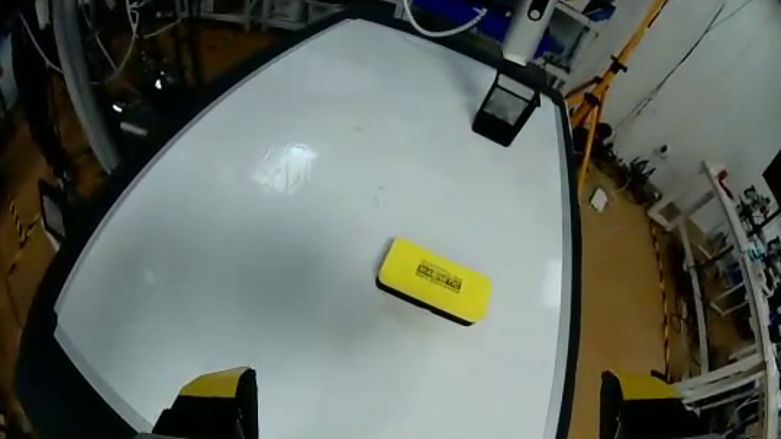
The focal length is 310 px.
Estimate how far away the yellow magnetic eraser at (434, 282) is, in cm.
30.2
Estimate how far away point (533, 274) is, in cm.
36.4
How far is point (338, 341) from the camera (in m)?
0.257
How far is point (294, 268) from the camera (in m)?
0.277
